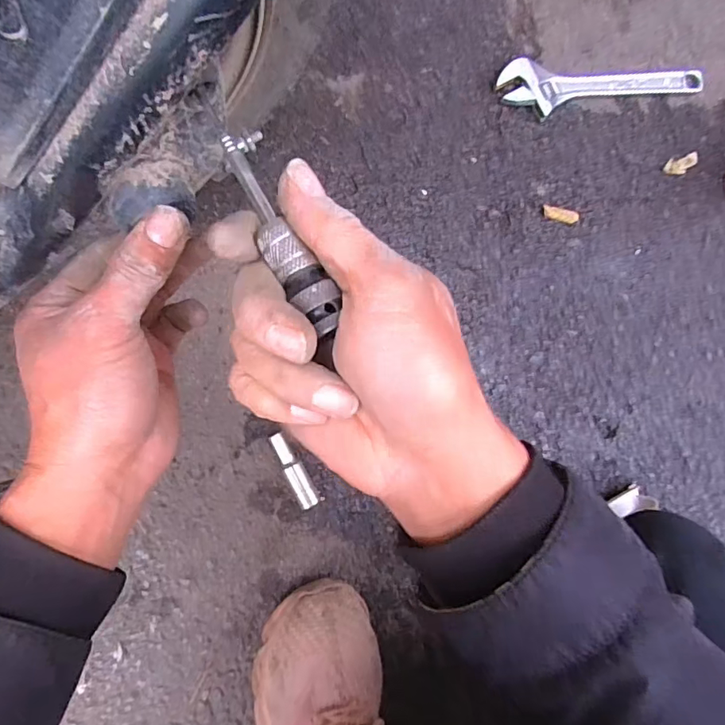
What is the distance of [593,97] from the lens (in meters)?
0.563

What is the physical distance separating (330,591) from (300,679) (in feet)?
0.249

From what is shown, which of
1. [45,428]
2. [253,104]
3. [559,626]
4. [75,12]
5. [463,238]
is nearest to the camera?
[75,12]

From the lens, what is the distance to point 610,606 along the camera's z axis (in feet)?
0.627

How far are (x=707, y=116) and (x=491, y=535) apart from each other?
0.620m

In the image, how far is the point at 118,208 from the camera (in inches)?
9.20

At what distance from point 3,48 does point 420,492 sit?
20.6cm

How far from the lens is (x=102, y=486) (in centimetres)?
23.0

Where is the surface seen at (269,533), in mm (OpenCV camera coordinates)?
(-91, 169, 501)

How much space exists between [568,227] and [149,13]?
1.608 ft

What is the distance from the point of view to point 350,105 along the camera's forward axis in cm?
52.7

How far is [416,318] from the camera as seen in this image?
0.587ft

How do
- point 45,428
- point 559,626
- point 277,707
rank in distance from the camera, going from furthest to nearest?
point 277,707 → point 45,428 → point 559,626

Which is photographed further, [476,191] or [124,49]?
[476,191]

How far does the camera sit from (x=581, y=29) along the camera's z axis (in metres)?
0.563

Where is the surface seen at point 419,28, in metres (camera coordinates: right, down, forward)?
(0.060, -0.355, 0.539)

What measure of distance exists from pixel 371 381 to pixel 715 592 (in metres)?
0.422

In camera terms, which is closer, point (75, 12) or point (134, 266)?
point (75, 12)

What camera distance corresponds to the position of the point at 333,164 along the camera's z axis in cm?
52.0

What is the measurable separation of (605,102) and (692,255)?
0.651 feet

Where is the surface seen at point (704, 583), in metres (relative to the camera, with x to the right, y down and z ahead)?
(0.288, 0.185, 0.426)

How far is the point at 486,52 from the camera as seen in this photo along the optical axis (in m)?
0.548

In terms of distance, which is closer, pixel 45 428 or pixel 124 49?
pixel 124 49
